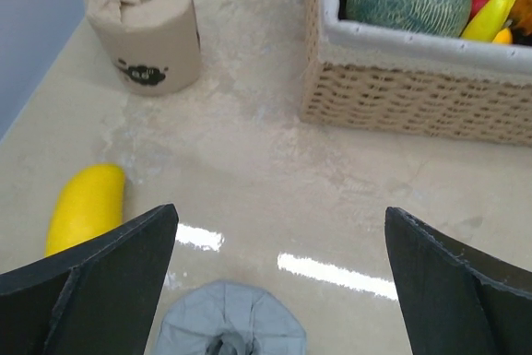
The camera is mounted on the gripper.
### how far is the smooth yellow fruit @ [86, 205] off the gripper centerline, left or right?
For the smooth yellow fruit @ [86, 205]: 19.4 cm left.

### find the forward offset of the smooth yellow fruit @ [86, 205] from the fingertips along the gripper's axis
11.4 cm more.

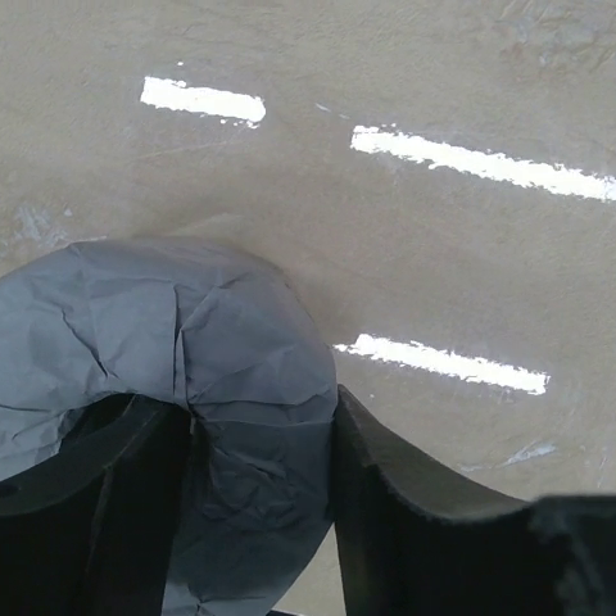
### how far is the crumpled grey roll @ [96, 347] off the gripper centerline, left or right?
For the crumpled grey roll @ [96, 347]: 3.6 cm left.

